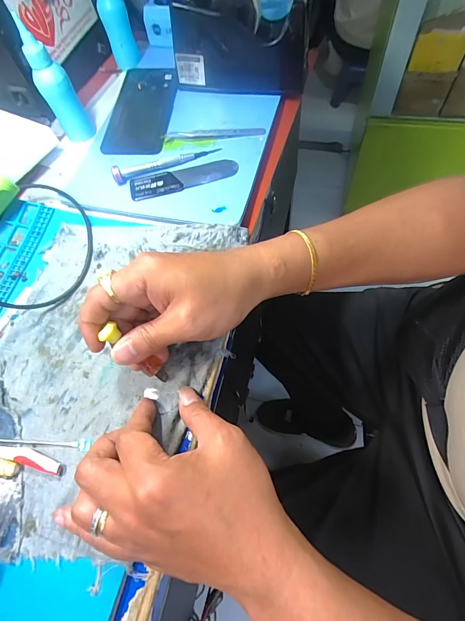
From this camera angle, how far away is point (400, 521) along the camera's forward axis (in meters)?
0.361

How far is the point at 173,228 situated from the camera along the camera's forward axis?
0.333 metres

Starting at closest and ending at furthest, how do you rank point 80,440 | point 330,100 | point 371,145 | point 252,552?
point 252,552, point 80,440, point 371,145, point 330,100

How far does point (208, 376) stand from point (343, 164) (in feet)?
4.936

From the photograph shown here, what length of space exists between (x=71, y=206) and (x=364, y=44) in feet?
5.516

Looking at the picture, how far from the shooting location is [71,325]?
305 millimetres

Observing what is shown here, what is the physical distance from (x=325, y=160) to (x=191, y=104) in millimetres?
1238

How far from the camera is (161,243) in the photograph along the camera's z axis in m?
0.331

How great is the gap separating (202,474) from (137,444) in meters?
0.048

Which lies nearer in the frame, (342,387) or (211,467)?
(211,467)

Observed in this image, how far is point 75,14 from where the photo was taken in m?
0.432

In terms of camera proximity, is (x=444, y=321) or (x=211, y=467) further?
(x=444, y=321)

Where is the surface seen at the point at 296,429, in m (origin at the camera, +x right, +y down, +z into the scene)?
(0.181, 0.339, 0.931)

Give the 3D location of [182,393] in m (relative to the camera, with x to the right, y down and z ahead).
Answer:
(-0.041, 0.068, 0.266)

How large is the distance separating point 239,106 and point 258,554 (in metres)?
0.459

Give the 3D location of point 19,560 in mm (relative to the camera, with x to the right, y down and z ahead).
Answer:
(-147, 173, 225)

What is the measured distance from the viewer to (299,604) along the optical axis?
0.176 meters

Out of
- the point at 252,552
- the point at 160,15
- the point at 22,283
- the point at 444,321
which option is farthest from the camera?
the point at 160,15

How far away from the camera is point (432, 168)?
1048 mm

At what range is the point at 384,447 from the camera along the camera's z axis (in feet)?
1.385

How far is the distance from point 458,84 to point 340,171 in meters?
0.688

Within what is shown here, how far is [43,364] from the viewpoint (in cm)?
29.1

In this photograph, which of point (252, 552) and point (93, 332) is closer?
point (252, 552)
